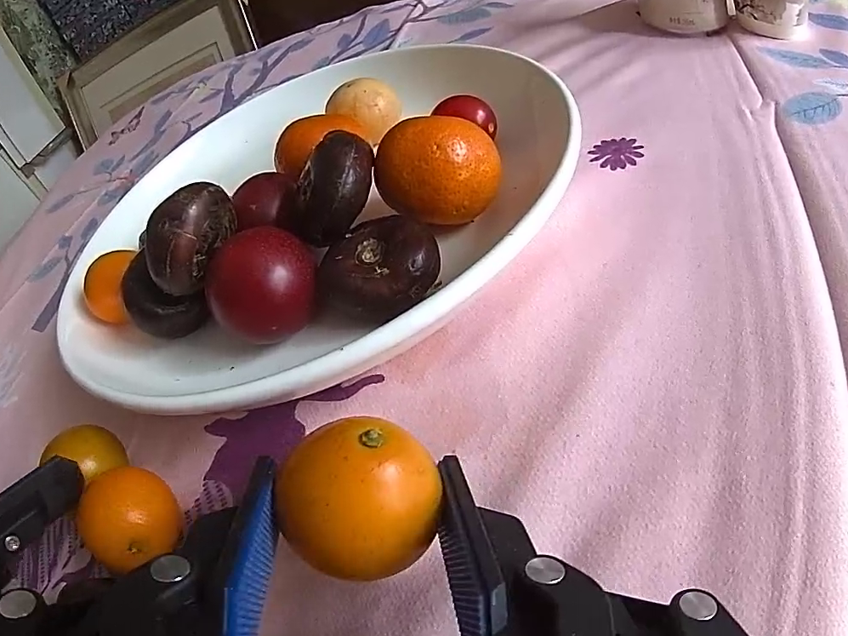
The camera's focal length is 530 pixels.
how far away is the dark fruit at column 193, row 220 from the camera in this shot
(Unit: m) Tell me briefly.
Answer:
0.170 metres from the camera.
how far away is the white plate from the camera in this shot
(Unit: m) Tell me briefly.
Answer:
0.194 metres from the camera.
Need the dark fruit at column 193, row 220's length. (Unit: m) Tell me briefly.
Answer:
My estimate is 0.041 metres.
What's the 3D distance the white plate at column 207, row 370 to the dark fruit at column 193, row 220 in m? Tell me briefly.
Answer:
That's roughly 0.058 metres.
